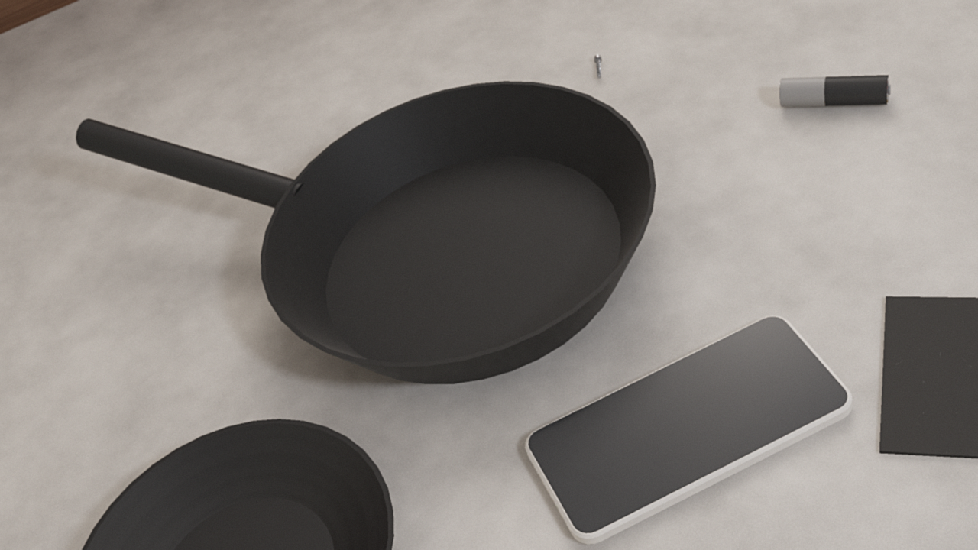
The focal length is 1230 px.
the pan near [441, 226] vs the phone near [685, 428], which is further away Answer: pan
What's the distance to the battery near [834, 91] from the camera position in millimetres? Digits only. Answer: 764
Tell me if the point at [698, 402] is beyond 900 mm from the camera. Reply YES or NO. Answer: NO
Distance from camera: which is greater, the point at [363, 79] or the point at [600, 125]? Answer: point at [363, 79]
Who's farther from the camera here, the point at [438, 49] or the point at [565, 482]? Answer: point at [438, 49]
How far off is the point at [409, 63] from whoever took this picture in millimetres? Digits only. Answer: 926
